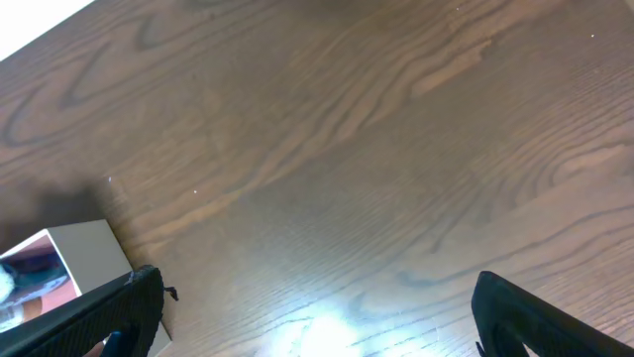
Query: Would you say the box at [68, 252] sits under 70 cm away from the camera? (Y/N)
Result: Y.
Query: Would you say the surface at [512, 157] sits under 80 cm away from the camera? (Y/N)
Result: Y.
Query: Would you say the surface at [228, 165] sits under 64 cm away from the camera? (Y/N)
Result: Y.
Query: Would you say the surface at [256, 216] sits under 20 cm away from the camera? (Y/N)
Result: N.
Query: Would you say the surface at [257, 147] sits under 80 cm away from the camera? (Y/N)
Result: Y.
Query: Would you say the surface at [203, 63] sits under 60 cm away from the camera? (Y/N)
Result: Y.
